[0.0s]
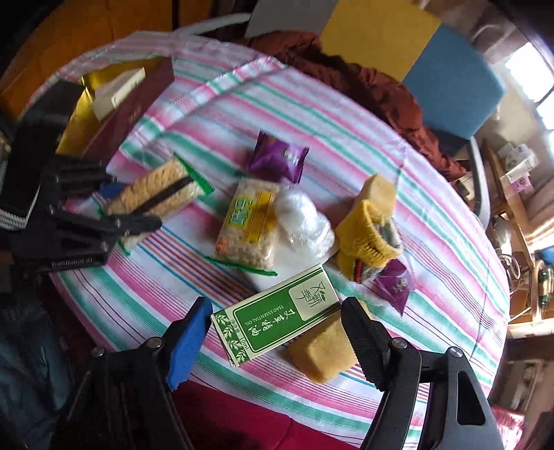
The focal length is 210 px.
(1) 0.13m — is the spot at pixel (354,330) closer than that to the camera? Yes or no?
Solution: Yes.
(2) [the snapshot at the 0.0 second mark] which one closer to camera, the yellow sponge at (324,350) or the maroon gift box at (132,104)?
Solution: The yellow sponge.
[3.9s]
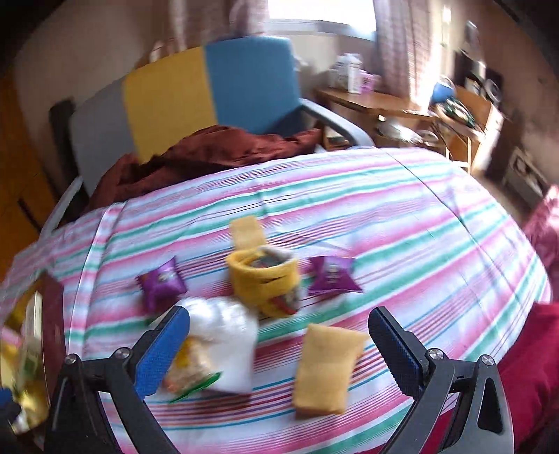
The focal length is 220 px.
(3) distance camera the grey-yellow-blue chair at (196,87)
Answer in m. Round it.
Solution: 0.65m.
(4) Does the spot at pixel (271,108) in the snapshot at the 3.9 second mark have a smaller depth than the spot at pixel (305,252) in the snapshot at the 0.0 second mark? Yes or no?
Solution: No.
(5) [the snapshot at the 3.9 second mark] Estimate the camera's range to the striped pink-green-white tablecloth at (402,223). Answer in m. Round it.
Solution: 0.29m.
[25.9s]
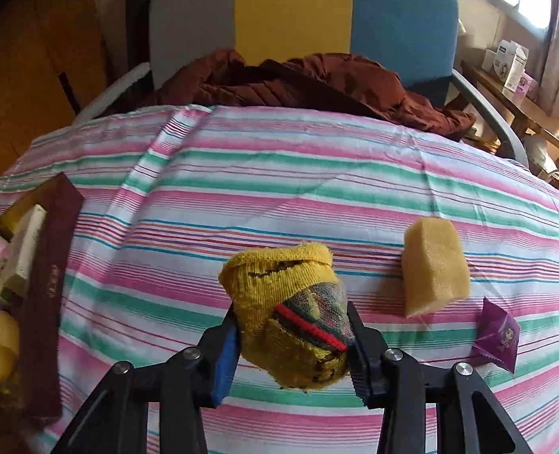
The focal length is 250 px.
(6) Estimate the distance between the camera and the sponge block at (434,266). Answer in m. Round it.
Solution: 0.13m.
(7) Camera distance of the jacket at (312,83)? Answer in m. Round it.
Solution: 0.38m.
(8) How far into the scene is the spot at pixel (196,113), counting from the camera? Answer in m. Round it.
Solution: 0.35m.
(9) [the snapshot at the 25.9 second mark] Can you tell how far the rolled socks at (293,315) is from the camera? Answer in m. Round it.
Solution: 0.09m.
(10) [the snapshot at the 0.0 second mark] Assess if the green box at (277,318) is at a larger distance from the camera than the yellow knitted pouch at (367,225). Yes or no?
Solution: No.
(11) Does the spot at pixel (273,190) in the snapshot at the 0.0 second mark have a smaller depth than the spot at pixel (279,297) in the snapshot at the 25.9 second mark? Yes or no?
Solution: No.
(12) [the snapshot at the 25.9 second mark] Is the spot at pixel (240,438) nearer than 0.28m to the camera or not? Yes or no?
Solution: Yes.
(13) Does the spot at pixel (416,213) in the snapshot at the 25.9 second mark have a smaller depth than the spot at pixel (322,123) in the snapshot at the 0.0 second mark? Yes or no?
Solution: Yes.
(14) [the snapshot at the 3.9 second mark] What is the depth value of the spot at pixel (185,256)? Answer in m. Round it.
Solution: 0.28m.
